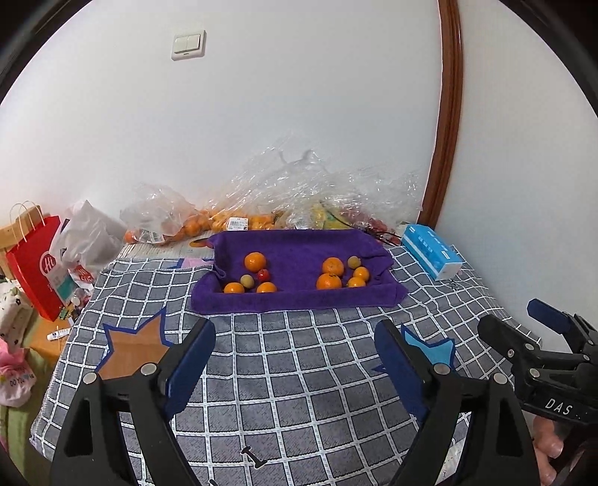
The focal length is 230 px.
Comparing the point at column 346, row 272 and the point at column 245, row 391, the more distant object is the point at column 346, row 272.
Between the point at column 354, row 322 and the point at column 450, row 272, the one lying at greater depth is the point at column 450, row 272.
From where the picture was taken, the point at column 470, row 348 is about 11.4 in away.
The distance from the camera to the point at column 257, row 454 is 6.4 in.
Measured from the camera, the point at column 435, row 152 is 25.7 in away.
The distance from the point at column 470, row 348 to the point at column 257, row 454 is 14.7 in.
